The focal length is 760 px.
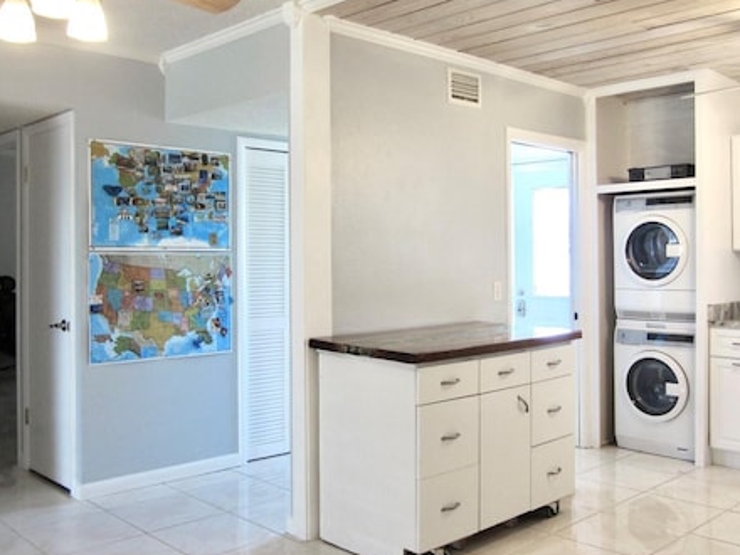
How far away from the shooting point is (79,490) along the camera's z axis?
4.08 metres

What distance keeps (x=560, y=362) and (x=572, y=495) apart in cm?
69

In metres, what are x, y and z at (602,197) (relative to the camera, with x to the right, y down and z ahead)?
(1.56, -0.54, 5.09)

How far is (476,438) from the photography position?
130 inches

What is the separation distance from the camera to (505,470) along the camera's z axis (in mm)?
3432

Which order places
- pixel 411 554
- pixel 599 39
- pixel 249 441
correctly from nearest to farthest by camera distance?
pixel 411 554
pixel 599 39
pixel 249 441

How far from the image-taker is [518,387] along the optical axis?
3.51m

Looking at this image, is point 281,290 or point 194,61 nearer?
point 194,61

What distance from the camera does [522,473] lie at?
3520mm

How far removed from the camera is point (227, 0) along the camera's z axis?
238 centimetres

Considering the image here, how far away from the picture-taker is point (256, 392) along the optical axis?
188 inches

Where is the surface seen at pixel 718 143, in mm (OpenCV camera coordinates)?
(2133, -818, 4623)

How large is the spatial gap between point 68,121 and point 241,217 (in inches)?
43.8

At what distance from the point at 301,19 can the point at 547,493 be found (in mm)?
2496

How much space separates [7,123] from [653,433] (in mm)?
4363

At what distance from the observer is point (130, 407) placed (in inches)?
168

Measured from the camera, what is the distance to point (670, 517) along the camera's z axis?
3.71 m

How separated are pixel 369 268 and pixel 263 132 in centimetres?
138

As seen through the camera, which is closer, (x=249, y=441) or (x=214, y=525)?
(x=214, y=525)

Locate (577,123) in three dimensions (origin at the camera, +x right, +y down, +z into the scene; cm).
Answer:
(138, -102, 501)

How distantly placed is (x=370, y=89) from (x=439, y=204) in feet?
2.44

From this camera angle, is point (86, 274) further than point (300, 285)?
Yes

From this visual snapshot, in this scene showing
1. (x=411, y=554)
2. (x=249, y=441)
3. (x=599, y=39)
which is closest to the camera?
(x=411, y=554)
